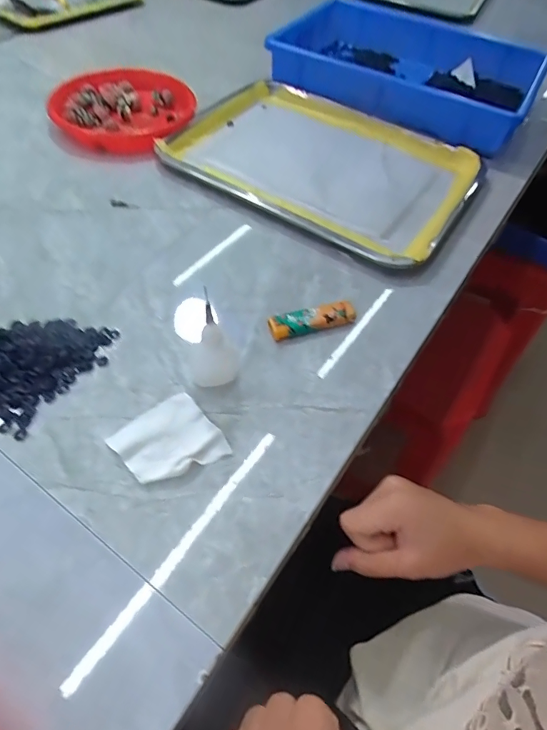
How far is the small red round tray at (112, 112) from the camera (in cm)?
55.7
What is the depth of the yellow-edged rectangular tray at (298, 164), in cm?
52.6
